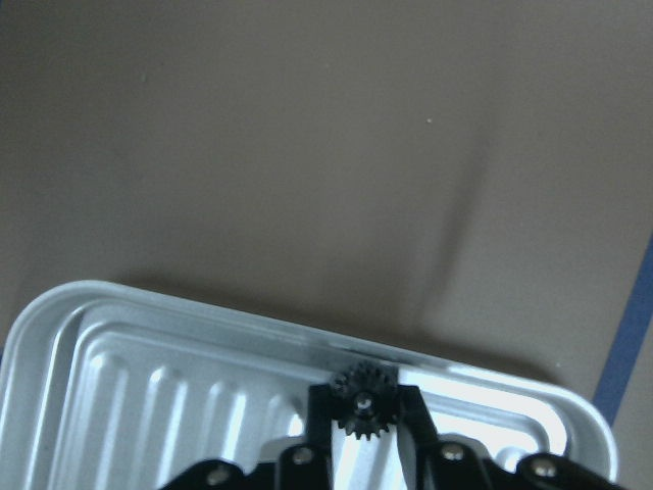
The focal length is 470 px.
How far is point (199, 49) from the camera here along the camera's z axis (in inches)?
6.12

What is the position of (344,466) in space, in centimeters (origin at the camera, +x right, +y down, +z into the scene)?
(0.6, 7.5, 16.2)

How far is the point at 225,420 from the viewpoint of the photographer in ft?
0.53

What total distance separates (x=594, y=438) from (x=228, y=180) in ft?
0.49

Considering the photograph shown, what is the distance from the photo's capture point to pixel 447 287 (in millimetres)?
160

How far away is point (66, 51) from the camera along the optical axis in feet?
0.51

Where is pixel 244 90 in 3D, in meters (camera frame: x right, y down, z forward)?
(-0.027, -0.052, 0.156)

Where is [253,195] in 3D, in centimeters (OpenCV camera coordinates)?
(-2.5, -1.7, 15.9)

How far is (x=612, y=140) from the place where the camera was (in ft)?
0.51

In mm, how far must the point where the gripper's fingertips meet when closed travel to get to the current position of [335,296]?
42

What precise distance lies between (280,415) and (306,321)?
0.03 m

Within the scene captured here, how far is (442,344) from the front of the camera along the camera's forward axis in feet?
0.53

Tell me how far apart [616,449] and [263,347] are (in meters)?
0.13

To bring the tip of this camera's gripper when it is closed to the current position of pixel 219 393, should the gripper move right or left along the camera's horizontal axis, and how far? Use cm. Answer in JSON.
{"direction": "left", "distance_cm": 4.9}

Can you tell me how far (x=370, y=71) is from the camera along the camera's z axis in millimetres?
156

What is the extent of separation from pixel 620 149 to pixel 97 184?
175 mm

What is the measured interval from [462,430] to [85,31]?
0.602ft

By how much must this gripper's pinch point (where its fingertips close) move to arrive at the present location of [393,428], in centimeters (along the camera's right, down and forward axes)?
(1.0, 0.4, 0.1)

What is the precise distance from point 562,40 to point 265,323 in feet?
0.44

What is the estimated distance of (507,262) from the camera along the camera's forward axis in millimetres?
159

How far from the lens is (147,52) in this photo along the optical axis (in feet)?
0.51

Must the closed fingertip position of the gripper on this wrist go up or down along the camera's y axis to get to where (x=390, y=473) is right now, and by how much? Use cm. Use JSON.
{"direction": "down", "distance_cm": 2.0}
